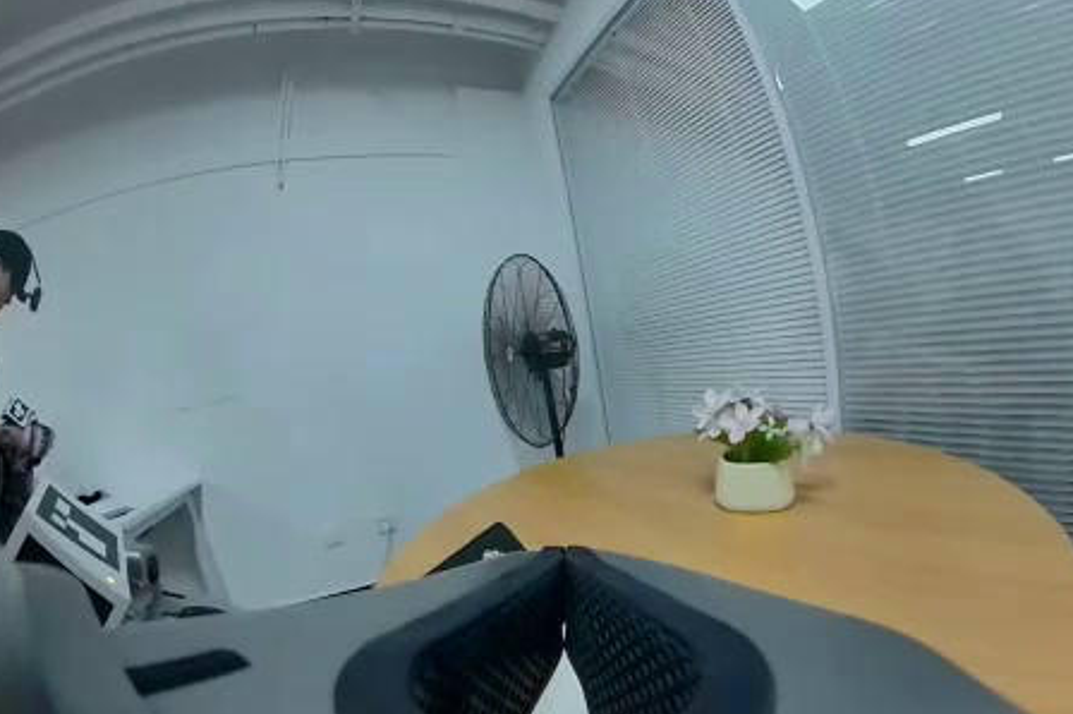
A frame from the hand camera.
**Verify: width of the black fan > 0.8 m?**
No.

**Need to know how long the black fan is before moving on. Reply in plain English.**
It's 0.77 m long.

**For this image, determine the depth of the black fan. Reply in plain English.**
I'd say 1.46 m.

